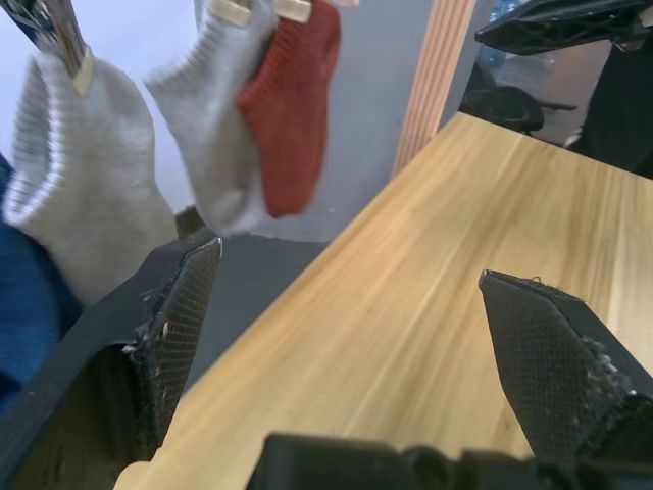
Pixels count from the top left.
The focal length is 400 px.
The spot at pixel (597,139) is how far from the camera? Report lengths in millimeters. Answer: 827
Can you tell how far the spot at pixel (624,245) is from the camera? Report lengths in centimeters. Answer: 39.7
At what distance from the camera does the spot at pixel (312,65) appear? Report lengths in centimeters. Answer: 24.6
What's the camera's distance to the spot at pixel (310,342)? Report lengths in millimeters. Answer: 315
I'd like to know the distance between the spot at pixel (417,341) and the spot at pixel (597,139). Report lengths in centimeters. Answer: 77.2
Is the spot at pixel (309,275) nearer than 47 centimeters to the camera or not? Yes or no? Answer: yes
